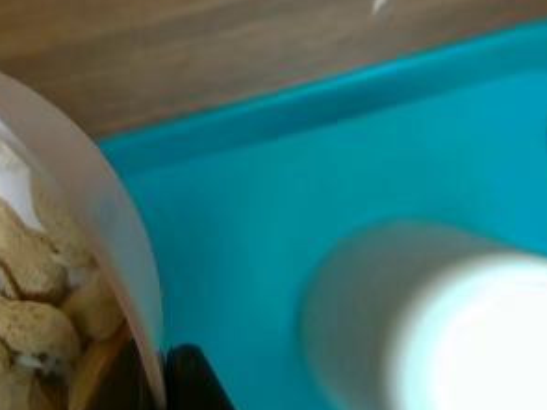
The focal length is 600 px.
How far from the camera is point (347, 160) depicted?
229 millimetres

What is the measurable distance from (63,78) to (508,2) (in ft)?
0.562

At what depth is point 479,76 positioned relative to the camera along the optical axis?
0.227m

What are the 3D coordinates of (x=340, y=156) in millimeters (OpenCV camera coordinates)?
(23, -18, 228)

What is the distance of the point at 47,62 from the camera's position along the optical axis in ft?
0.737

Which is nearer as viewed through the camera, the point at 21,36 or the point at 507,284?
the point at 507,284

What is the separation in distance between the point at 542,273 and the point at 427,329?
0.028 meters

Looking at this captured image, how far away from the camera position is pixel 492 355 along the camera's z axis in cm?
14.3

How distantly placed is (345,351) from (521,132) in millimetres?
108

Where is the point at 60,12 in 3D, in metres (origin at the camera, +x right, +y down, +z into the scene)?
(-0.085, -0.077, 0.226)

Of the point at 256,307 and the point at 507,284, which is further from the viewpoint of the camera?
the point at 256,307

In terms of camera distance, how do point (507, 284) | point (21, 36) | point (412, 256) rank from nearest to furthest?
point (507, 284), point (412, 256), point (21, 36)

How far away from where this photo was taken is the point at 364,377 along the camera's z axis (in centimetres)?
16.5

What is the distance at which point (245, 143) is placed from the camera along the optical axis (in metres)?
0.226

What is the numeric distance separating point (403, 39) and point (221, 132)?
3.06 inches

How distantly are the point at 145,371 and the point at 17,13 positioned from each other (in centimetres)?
19.5

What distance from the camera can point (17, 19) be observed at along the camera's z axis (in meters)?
0.224

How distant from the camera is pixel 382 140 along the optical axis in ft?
0.751

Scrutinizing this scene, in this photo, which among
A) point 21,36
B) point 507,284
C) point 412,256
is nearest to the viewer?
point 507,284

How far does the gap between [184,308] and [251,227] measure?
1.53 inches

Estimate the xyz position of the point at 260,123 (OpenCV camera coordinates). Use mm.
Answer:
(-5, -30, 220)

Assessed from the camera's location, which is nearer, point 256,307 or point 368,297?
point 368,297

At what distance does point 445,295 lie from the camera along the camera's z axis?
0.143 m
